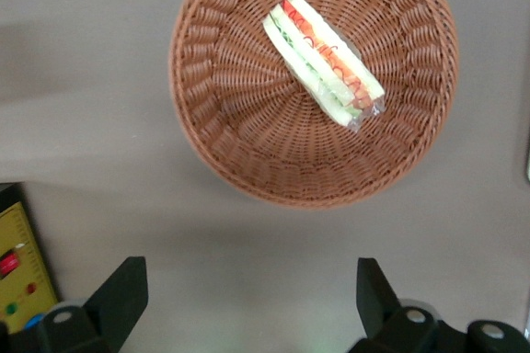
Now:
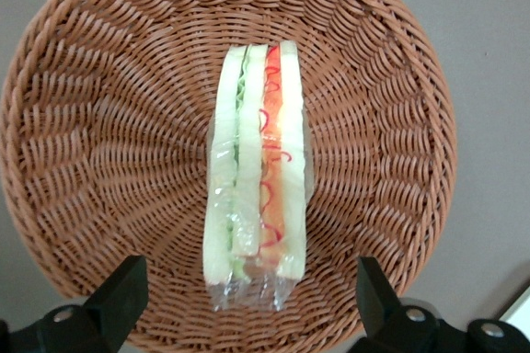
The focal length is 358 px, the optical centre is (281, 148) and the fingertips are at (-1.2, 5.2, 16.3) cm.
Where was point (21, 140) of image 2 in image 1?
[198, 131]
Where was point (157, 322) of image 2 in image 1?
[303, 191]
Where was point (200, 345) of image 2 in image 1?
[332, 195]
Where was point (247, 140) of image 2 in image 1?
[310, 56]
